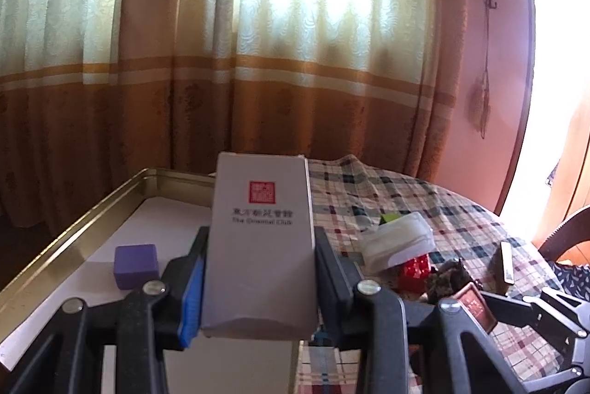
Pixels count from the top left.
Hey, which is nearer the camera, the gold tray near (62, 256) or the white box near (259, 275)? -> white box
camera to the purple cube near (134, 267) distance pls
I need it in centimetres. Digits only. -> 20.5
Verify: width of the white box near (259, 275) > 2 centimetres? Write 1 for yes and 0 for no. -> 1
